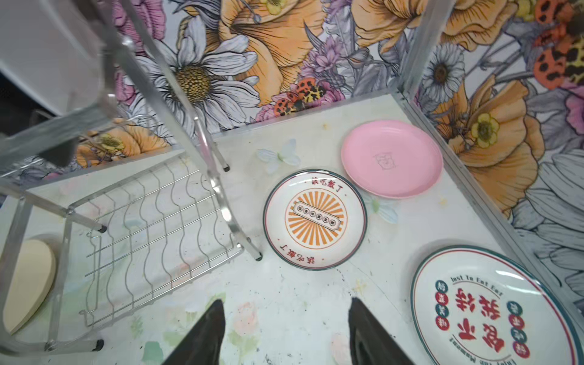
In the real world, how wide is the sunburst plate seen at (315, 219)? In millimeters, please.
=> 195 mm
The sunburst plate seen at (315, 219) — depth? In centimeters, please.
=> 40.8 cm
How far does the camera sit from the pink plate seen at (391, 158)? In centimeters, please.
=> 45.1 cm
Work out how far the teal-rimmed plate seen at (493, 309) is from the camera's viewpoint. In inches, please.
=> 12.0 in
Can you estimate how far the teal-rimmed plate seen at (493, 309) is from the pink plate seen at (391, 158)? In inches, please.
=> 11.3 in
